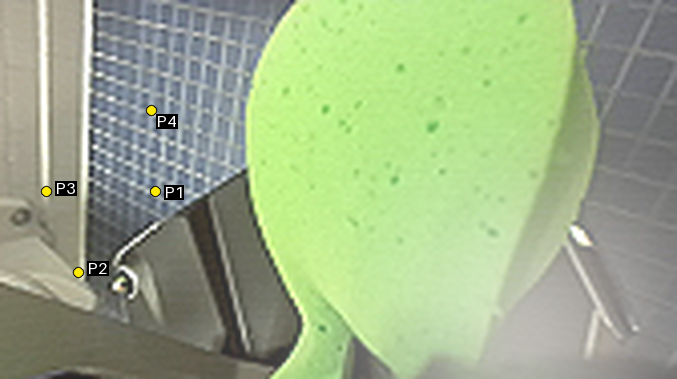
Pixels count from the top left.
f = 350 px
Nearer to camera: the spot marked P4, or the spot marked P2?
The spot marked P4.
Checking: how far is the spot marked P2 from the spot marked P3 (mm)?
319 mm.
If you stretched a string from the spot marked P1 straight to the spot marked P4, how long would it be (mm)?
217 mm.
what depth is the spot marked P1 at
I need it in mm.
965 mm.
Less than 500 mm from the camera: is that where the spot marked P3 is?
No.
